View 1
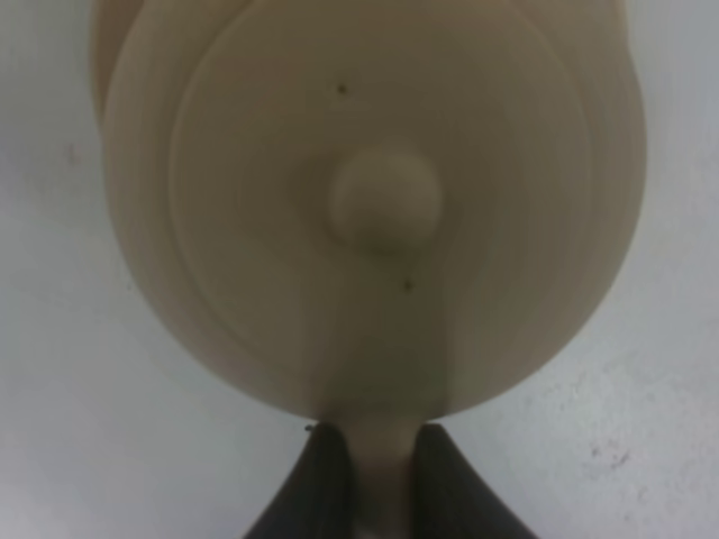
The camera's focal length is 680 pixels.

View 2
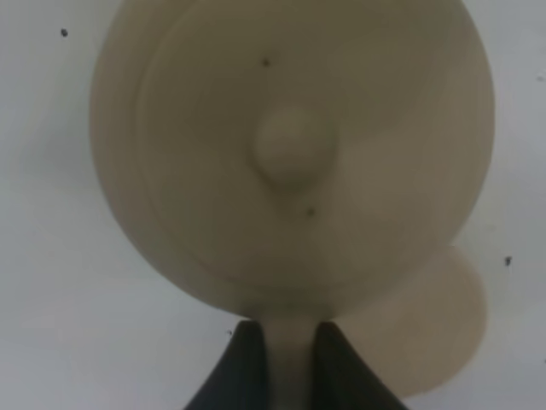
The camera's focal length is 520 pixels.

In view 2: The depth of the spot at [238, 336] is 11.0 cm.
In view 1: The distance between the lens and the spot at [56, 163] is 16.4 cm.
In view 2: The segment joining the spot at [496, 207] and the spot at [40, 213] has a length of 21.3 cm.
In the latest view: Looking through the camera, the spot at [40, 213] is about 25.4 cm away.
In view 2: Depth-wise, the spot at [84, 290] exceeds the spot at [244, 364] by 17.8 cm.
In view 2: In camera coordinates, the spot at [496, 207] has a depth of 22.8 cm.
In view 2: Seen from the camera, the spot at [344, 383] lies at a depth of 9.1 cm.
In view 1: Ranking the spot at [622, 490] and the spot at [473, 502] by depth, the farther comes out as the spot at [622, 490].
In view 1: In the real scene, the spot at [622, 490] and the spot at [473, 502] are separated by 13.0 cm, point to point.
